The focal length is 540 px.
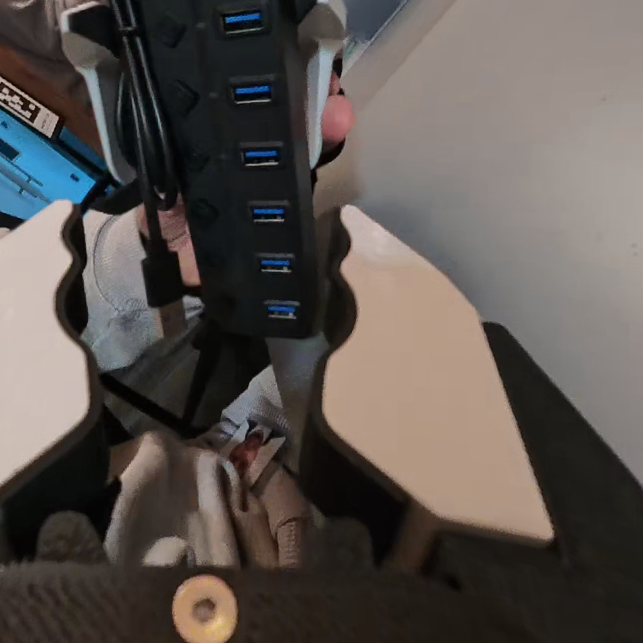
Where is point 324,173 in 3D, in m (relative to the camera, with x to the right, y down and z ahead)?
(-0.002, -0.102, 0.357)

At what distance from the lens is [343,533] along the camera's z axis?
0.067 metres

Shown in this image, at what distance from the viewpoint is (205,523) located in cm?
29.4

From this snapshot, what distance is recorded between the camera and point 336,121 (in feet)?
0.635

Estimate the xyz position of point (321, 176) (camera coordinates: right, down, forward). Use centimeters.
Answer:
(-0.4, -10.1, 36.0)

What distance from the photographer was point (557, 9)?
0.275 metres

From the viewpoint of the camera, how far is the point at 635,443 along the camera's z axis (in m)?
0.152

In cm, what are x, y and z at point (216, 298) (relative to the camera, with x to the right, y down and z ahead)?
(-4.4, -1.1, 21.3)

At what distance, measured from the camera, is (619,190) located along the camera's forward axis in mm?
193

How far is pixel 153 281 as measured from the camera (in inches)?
8.20

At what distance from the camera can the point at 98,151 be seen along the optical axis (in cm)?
176.0

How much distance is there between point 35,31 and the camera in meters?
0.994
